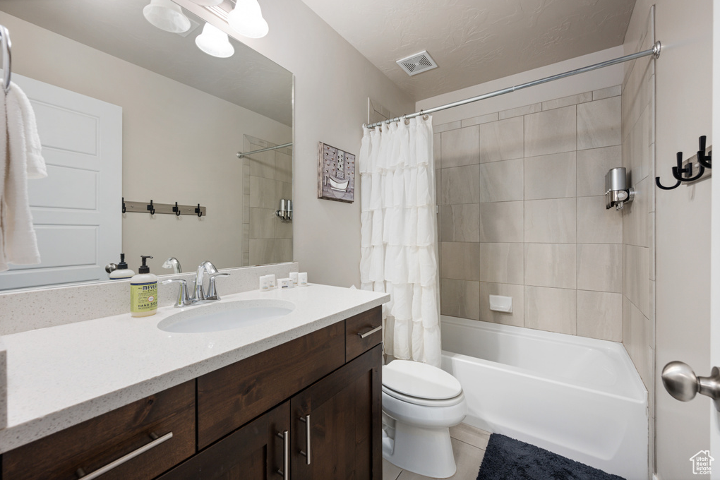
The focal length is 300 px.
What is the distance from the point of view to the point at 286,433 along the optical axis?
781 millimetres

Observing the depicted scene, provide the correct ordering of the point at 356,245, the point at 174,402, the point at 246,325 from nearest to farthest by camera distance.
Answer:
the point at 174,402 → the point at 246,325 → the point at 356,245

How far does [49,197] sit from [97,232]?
14cm

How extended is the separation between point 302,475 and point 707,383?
35.2 inches

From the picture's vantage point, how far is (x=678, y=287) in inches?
41.6

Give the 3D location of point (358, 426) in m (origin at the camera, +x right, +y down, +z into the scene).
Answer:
(-0.01, 0.66, 1.07)

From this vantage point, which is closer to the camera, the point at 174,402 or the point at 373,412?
the point at 174,402

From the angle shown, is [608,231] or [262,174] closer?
[262,174]

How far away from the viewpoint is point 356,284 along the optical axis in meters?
2.06

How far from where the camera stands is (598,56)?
2119mm

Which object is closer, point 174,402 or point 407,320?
point 174,402

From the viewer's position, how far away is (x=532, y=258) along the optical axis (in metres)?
2.33

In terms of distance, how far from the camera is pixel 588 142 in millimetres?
2141

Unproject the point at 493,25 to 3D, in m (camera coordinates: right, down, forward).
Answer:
(0.80, -1.29, 1.80)

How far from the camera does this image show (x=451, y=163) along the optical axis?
8.80 ft

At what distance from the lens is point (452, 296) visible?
267cm

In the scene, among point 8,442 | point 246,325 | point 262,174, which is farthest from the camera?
point 262,174

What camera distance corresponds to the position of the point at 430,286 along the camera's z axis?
177cm

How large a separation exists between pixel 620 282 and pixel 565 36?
1.66m

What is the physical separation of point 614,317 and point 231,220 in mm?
2487

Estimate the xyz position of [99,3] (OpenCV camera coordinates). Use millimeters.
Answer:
(-832, -755, 955)

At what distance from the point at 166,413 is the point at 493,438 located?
177cm

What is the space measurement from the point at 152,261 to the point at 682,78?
194cm
